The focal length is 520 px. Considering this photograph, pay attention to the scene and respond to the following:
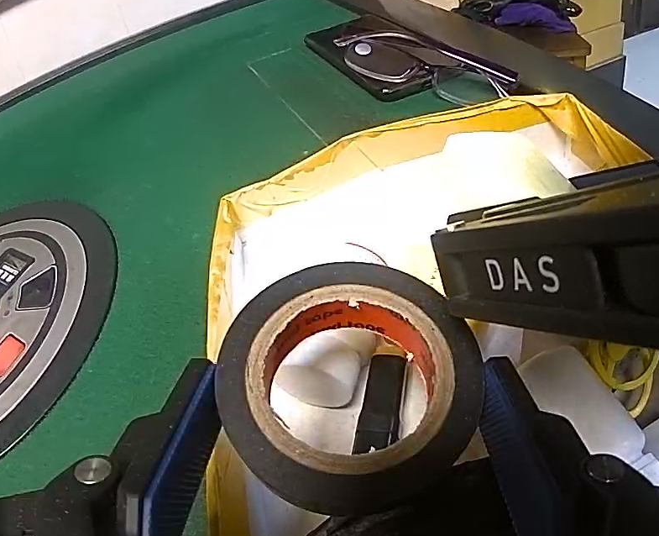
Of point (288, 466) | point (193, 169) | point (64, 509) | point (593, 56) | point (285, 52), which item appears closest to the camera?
point (64, 509)

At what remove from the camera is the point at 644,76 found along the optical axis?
171.6 cm

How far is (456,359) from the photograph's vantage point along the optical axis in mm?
112

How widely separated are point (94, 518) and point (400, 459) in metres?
0.060

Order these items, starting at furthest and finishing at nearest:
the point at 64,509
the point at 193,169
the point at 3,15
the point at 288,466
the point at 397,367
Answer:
the point at 3,15, the point at 193,169, the point at 397,367, the point at 288,466, the point at 64,509

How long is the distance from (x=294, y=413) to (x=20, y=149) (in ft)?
1.348

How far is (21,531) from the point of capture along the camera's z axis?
6.6 centimetres

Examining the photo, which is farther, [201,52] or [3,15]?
[3,15]

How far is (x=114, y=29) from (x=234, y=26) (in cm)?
78.8

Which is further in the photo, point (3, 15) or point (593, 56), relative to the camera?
point (593, 56)

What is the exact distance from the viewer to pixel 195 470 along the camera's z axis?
0.310ft

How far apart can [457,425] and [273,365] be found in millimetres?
45

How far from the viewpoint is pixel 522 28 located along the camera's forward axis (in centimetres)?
107.3

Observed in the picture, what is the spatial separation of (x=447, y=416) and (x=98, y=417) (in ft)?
0.549

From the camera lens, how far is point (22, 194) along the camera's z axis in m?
0.365

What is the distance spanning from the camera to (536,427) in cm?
8.7

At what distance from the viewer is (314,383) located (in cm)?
17.8

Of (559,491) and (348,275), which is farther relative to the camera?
(348,275)

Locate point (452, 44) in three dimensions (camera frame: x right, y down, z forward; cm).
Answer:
(10.0, -18.1, 38.6)

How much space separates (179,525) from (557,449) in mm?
68

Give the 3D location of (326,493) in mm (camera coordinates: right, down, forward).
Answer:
(-1, 45, 96)

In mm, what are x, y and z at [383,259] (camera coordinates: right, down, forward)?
(20, -3, 195)

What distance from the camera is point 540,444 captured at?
83 millimetres
